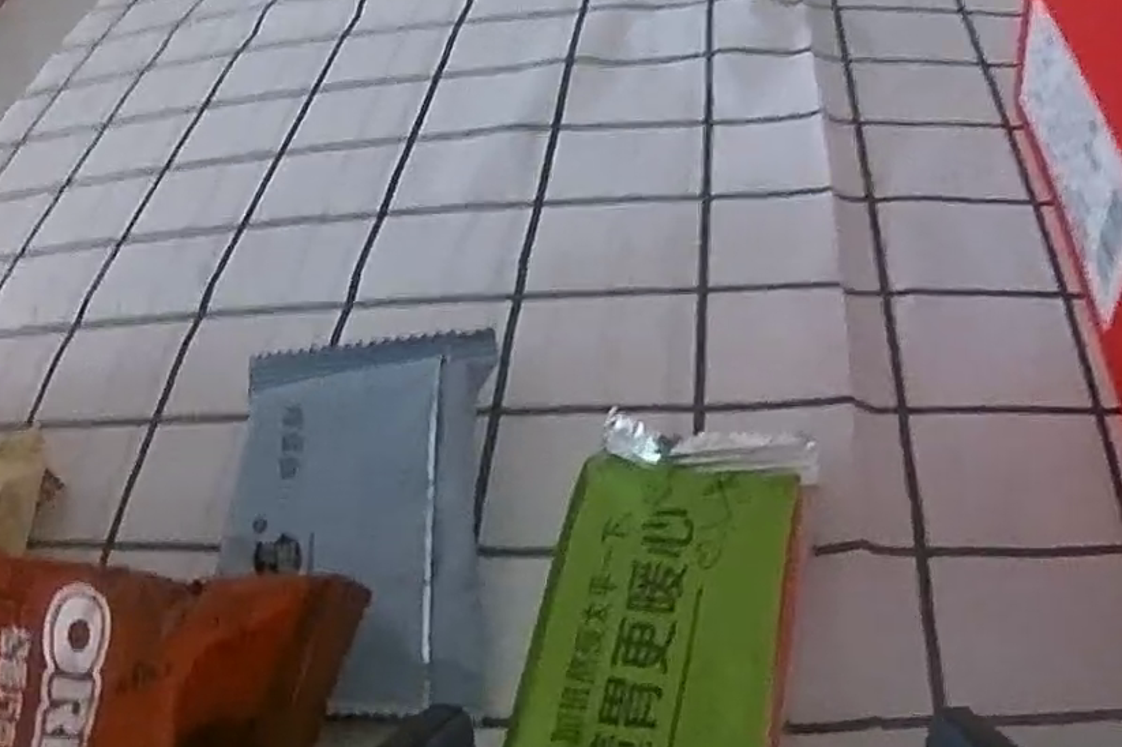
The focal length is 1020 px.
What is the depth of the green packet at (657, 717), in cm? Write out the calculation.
Real span ≈ 4.4 cm
Edges: (517, 696), (777, 736)
Span in pixels = √((777 − 517)² + (736 − 696)²) = 263 px
Depth = focal length × real span / span in pixels = 1020 × 4.4 / 263 = 17.1 cm
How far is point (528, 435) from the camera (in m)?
0.227
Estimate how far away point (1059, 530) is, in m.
0.205
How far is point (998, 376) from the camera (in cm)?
23.1
